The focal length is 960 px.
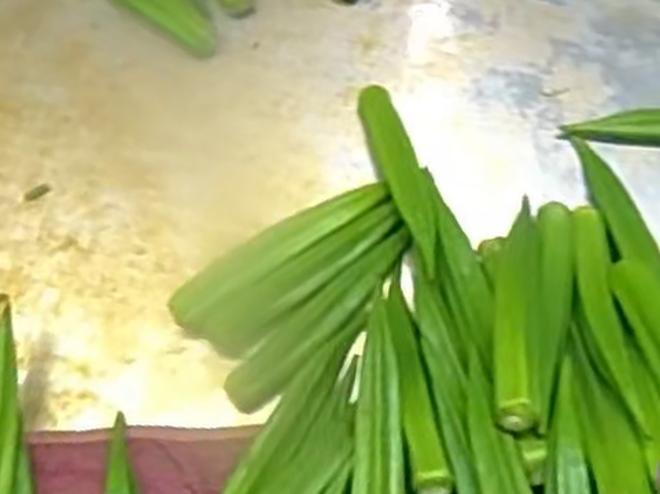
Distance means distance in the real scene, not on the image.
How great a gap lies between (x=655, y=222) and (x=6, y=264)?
37.1 centimetres

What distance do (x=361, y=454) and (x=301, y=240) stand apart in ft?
0.423

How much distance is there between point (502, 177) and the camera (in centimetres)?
54.6

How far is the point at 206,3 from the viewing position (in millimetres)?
618

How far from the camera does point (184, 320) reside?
517 millimetres

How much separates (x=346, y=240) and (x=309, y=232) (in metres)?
0.021

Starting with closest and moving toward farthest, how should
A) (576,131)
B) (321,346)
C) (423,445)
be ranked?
(423,445) < (321,346) < (576,131)

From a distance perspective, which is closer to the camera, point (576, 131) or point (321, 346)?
point (321, 346)

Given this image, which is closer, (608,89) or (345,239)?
(345,239)

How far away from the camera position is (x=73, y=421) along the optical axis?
0.512 meters

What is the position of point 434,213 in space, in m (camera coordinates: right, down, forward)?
(0.056, -0.019, 0.523)

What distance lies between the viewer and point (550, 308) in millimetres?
473

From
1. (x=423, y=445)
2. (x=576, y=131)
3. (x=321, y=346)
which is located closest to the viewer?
(x=423, y=445)

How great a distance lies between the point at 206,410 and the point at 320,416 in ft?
0.215

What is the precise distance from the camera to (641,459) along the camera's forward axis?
422 mm

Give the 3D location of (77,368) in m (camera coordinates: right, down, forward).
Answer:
(-0.136, 0.065, 0.525)

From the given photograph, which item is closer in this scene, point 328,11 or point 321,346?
point 321,346

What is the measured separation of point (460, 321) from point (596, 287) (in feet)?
0.229

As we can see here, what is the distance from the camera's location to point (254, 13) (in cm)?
61.4

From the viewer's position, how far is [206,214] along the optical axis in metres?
0.567

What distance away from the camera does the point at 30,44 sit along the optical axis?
2.020ft

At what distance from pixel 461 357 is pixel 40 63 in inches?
13.11

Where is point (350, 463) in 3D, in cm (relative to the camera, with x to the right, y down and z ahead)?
(0.9, 9.9, 45.5)
